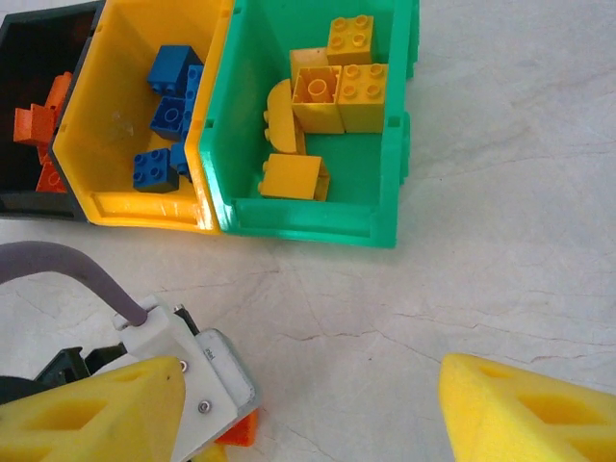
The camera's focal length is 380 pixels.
Are my fingertips within 22 centimeters of the green plastic bin at <308, 226>? -> Yes
